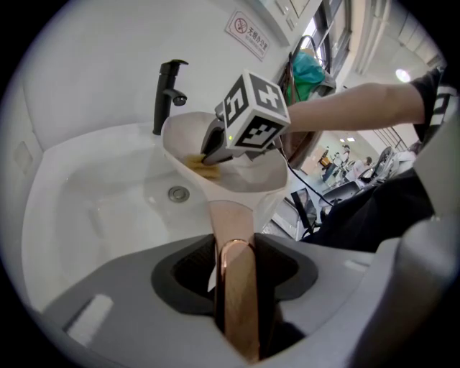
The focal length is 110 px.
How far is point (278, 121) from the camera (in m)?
0.111
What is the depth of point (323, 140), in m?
2.499
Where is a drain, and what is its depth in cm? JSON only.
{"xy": [177, 193], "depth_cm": 29.4}
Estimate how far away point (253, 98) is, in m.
0.092
